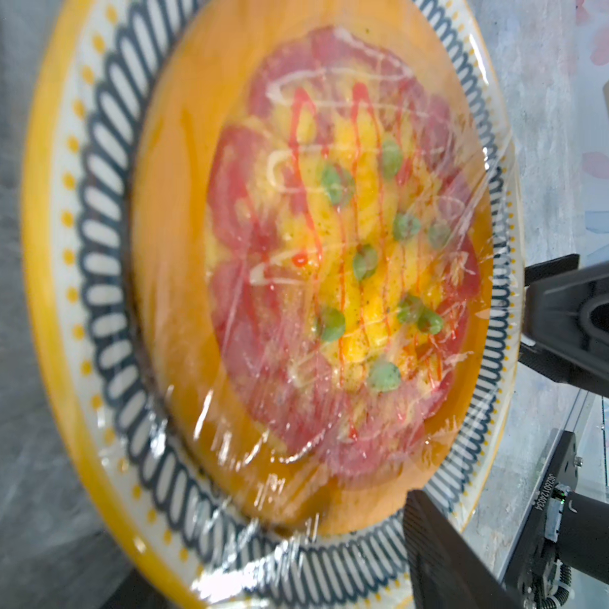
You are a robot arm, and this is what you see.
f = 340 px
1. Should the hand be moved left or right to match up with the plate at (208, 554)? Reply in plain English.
The plate at (208, 554) is positioned to the gripper's left.
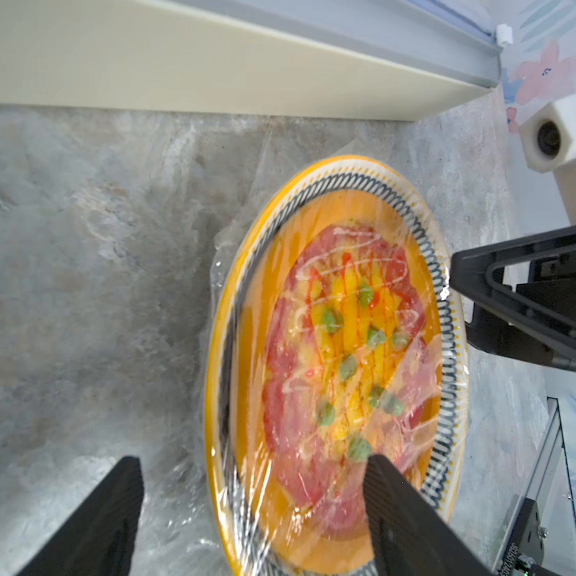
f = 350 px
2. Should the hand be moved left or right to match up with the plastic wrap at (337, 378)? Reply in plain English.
The plastic wrap at (337, 378) is positioned to the gripper's right.
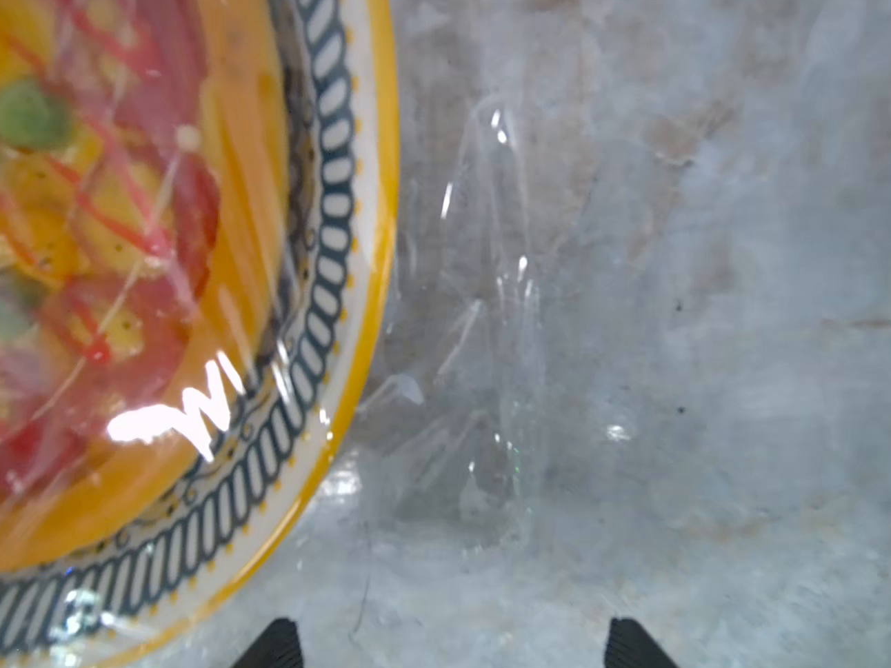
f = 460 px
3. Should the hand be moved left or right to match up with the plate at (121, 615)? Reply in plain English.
The plate at (121, 615) is positioned to the gripper's left.
